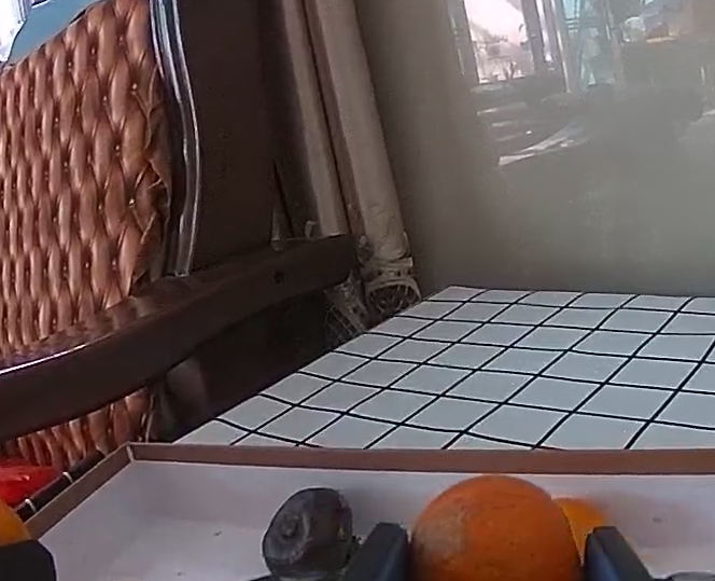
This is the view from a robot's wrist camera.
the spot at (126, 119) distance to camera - 0.71 meters
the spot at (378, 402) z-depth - 0.51 meters
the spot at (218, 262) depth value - 0.69 meters
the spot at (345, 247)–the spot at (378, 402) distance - 0.26 meters
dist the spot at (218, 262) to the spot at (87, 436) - 0.25 meters
